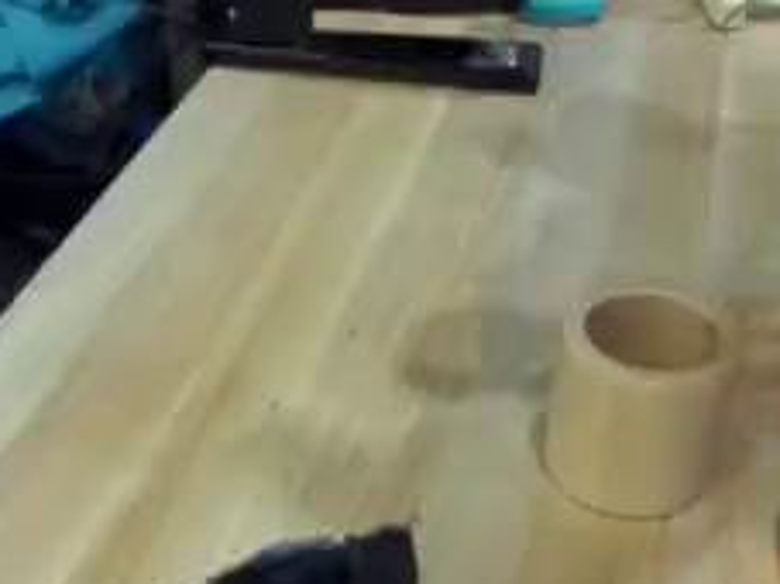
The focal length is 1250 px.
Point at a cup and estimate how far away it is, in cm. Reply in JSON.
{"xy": [644, 369], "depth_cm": 42.8}
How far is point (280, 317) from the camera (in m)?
0.51
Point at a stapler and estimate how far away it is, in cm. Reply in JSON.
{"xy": [262, 29], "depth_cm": 66.9}
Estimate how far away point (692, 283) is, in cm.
53.3
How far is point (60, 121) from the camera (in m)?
1.93
